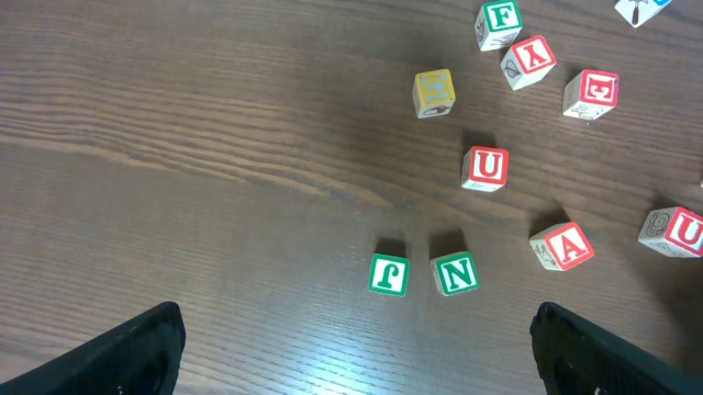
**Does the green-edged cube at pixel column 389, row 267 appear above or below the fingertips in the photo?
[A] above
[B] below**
[A] above

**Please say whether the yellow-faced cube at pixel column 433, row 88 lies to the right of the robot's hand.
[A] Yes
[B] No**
[A] Yes

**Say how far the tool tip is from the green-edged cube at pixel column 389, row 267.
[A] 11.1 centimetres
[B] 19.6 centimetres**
[B] 19.6 centimetres

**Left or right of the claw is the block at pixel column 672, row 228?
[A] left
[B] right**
[B] right

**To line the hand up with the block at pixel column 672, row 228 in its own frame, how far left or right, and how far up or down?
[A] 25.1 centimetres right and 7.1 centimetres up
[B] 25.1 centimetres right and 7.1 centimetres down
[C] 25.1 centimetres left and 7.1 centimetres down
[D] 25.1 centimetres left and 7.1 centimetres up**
[B] 25.1 centimetres right and 7.1 centimetres down

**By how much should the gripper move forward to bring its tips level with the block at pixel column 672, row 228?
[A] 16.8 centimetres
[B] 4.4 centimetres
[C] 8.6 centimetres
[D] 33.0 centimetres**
[A] 16.8 centimetres

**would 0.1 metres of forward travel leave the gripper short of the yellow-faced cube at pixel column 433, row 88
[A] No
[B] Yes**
[B] Yes

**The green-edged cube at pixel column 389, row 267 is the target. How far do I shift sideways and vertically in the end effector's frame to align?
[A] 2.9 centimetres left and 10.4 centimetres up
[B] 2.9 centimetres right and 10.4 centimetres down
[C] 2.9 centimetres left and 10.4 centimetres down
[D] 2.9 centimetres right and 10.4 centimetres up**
[B] 2.9 centimetres right and 10.4 centimetres down

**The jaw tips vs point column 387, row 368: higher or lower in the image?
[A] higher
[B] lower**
[A] higher

